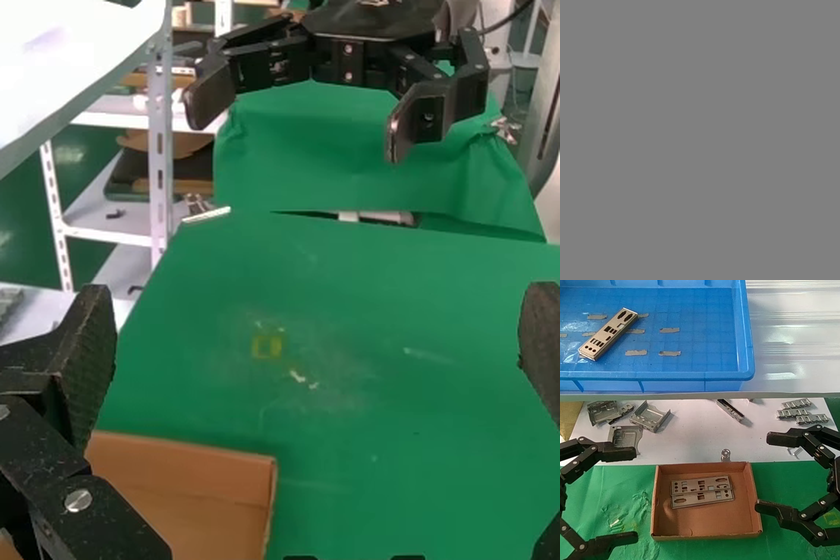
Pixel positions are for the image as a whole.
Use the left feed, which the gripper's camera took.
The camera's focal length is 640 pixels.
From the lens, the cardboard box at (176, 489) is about 55 cm away.
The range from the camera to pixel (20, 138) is 46 cm.
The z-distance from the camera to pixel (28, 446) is 10 cm.
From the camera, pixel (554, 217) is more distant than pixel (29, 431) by 202 cm.
